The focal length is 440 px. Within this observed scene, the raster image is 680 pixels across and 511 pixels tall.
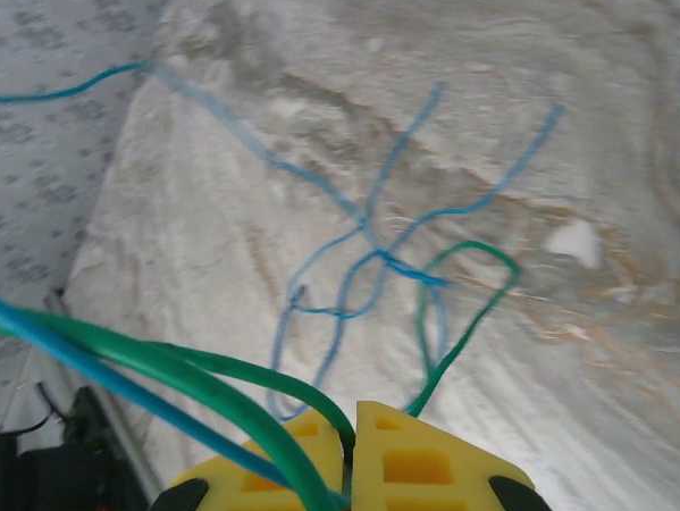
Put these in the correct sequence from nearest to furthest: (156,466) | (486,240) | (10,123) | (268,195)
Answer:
(486,240) < (268,195) < (156,466) < (10,123)

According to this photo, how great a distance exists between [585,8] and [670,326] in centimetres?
14.3

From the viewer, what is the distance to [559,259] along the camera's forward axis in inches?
7.36

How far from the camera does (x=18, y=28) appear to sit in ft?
1.604

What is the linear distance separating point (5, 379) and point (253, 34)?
1.943 ft

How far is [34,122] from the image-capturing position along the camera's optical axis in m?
0.529

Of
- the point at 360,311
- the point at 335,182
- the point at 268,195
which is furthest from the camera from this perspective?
the point at 268,195

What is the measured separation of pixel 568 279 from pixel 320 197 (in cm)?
15.8

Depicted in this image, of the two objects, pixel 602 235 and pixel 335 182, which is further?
pixel 335 182

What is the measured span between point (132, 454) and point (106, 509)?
57mm

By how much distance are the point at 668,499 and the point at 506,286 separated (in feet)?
0.306

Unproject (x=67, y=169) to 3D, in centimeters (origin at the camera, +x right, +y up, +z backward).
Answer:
(-35.3, 11.1, -57.2)

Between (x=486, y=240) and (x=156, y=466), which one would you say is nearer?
(x=486, y=240)

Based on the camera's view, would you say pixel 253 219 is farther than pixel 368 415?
Yes

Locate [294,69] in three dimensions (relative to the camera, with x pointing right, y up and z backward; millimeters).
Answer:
(-34, 139, -331)

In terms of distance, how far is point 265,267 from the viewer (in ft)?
1.026

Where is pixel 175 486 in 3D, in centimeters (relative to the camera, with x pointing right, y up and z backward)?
(-2.3, -3.3, -6.2)

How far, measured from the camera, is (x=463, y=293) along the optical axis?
212 mm

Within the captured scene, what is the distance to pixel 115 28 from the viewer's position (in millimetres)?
547

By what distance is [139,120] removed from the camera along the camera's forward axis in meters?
0.504

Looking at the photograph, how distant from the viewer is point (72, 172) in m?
0.576

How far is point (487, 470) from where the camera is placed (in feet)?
0.211

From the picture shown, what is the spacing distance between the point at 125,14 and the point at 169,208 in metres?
0.303
